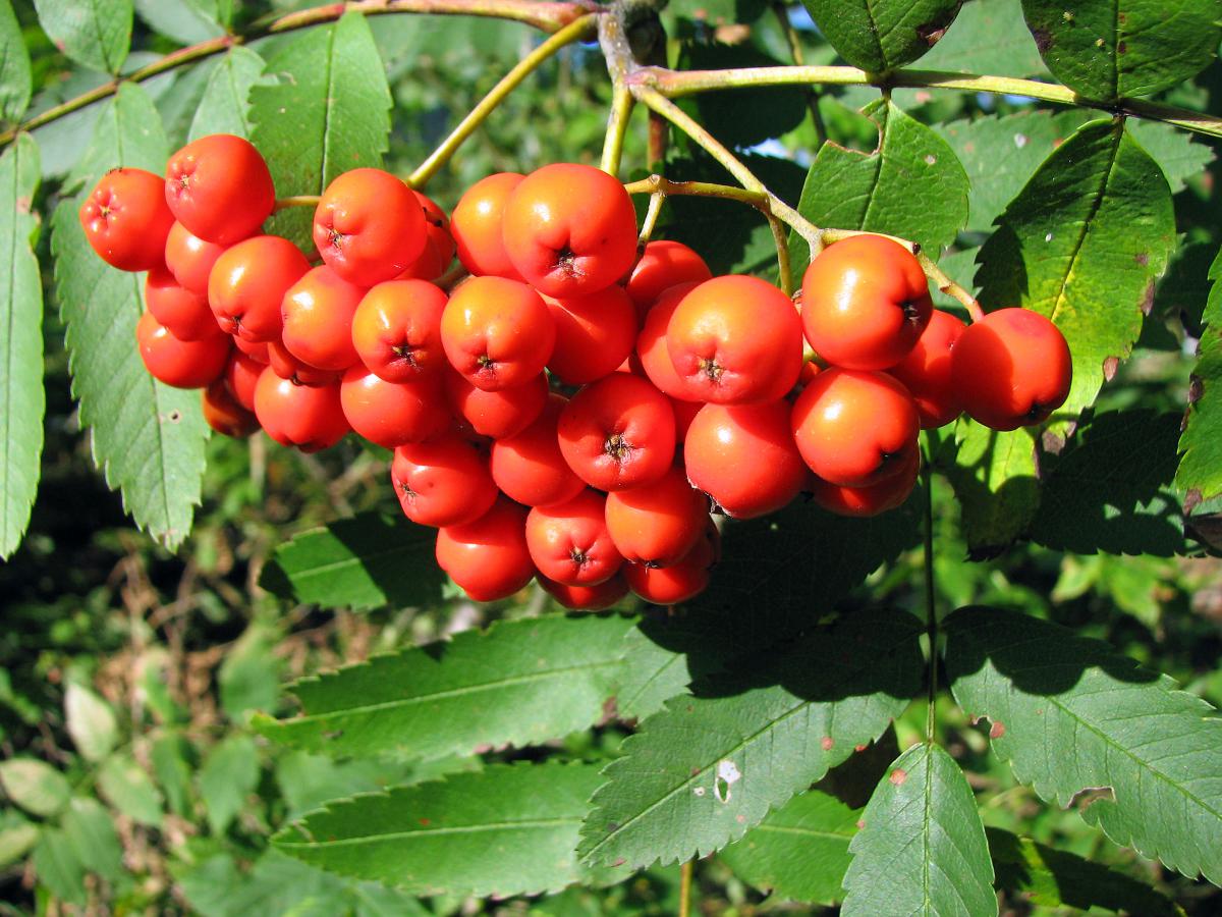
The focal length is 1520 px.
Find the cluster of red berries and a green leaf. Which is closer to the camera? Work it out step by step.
Cluster of red berries: at (557, 363), depth: about 10.9 cm
Green leaf: at (110, 355), depth: about 14.0 cm
Compare the depths: 10.9 < 14.0
Closer: cluster of red berries
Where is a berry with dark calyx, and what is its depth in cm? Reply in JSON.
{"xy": [864, 302], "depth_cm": 10.1}
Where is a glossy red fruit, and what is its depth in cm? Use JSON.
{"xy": [735, 341], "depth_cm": 10.0}
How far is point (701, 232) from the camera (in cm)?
13.9
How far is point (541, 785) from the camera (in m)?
0.148
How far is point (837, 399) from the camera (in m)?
0.103
